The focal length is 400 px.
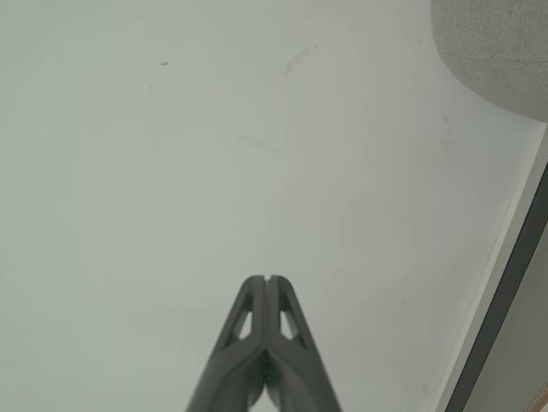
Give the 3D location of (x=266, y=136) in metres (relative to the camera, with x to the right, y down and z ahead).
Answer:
(-0.012, -0.094, 0.556)

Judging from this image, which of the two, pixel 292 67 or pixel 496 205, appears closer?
pixel 292 67

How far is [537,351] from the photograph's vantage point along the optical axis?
60.4cm

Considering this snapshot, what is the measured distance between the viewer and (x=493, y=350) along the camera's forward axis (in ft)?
2.307

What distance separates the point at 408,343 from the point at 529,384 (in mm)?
204

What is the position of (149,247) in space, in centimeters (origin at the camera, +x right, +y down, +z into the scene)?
(-19.4, 6.4, 59.6)

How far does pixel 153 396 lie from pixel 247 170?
18.42 inches

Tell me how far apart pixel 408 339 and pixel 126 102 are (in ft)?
1.970

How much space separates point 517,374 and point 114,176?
0.736 meters

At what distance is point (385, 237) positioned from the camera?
620 millimetres

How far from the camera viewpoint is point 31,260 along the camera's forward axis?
0.587 metres

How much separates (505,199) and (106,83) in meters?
0.603

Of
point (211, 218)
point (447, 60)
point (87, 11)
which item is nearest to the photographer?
point (447, 60)

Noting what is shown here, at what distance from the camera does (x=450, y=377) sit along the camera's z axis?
71.9 cm

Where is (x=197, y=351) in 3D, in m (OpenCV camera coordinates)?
(-0.139, 0.258, 0.664)

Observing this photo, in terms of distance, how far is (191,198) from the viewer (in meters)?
0.576

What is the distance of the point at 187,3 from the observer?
498 mm

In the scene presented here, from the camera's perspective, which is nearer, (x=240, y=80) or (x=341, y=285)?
(x=240, y=80)

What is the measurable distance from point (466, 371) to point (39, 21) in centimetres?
88.1

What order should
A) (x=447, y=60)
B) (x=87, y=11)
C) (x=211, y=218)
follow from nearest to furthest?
(x=447, y=60) < (x=87, y=11) < (x=211, y=218)

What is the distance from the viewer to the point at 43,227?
57.2cm

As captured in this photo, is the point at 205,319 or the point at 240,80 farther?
the point at 205,319

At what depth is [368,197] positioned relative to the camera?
0.595 m
